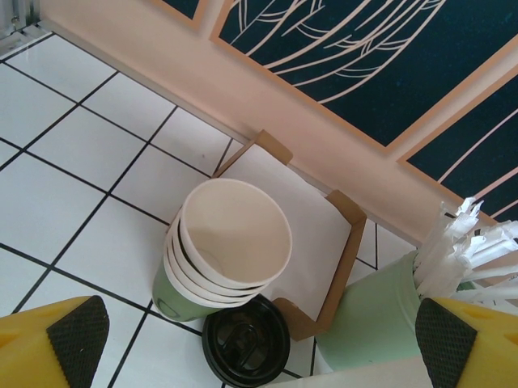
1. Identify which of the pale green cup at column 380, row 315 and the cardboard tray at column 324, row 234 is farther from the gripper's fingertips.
the cardboard tray
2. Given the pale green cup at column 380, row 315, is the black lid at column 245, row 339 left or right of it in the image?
left
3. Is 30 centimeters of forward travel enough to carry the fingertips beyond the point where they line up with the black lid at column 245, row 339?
yes
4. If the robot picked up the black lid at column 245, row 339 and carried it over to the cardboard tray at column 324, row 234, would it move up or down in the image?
up
